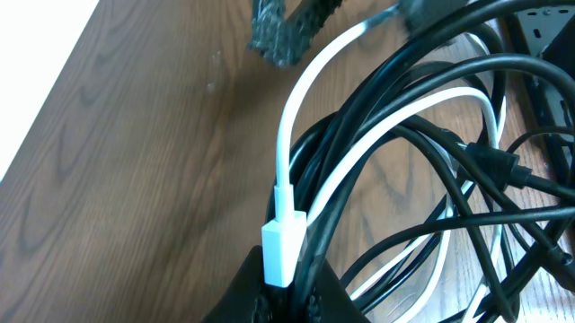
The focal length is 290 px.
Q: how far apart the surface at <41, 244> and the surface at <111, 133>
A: 17.4 centimeters
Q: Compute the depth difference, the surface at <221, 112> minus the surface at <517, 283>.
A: 30.1 centimeters
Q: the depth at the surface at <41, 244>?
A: 37.8 centimeters
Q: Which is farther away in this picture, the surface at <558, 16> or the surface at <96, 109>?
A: the surface at <96, 109>
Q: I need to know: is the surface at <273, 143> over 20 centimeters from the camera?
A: yes
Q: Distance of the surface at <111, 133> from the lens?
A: 44.2 centimeters
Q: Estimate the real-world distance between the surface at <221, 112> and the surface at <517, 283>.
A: 38.1 centimeters
